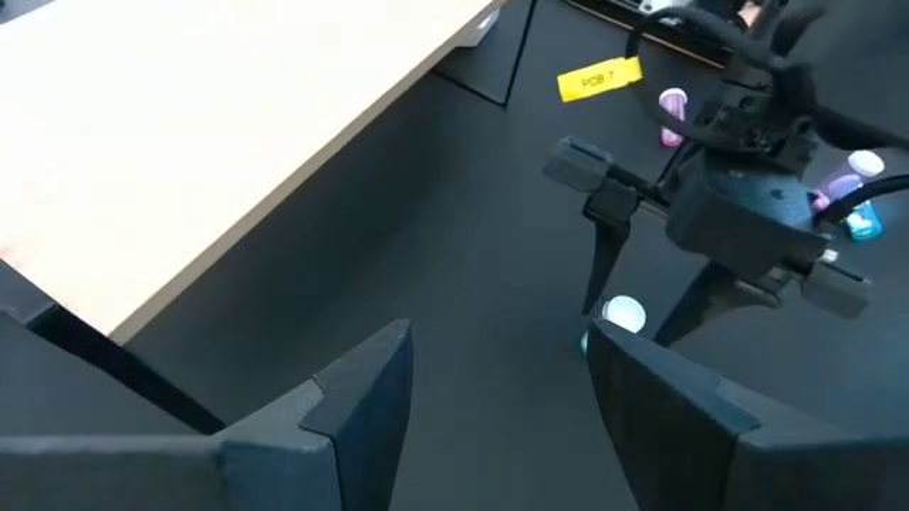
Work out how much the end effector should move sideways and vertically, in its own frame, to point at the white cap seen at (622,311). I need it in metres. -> 0.099 metres right, 0.082 metres down
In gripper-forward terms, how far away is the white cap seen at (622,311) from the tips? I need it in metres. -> 0.180 metres
